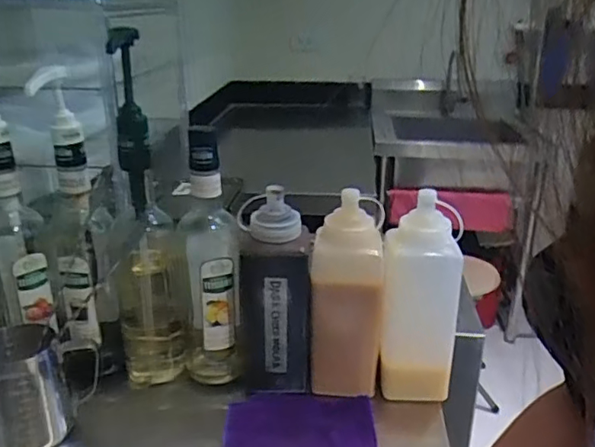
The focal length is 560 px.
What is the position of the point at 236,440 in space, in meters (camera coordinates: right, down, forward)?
(-0.063, 0.223, 0.580)

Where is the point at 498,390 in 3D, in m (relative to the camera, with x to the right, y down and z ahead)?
(0.259, 0.215, 0.724)

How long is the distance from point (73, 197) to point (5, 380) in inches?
8.07

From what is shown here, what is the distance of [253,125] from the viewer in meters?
2.528

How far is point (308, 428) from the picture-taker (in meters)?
0.603

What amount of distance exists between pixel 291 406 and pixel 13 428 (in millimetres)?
287

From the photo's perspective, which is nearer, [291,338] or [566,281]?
[566,281]

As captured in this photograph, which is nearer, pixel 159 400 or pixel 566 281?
pixel 566 281

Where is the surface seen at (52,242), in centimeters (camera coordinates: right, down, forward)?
(-29.0, 2.2, 66.7)

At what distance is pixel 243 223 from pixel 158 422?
0.864 feet

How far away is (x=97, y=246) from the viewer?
684 mm

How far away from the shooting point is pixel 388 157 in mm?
2168

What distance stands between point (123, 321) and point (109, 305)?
0.103ft

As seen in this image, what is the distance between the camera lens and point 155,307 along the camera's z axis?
2.471ft

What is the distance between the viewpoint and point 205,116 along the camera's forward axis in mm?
2258

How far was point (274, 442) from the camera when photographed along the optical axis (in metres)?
0.583

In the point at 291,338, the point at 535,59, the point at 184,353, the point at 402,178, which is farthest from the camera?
the point at 535,59

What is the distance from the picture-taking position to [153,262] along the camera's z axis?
689 millimetres

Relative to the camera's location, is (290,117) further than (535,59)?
Yes

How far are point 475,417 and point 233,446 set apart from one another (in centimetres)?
34.2

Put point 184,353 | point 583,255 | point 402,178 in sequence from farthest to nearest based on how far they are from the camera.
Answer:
point 402,178, point 184,353, point 583,255

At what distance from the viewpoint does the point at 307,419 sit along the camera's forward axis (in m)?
0.618

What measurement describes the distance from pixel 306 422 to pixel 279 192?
0.827 ft
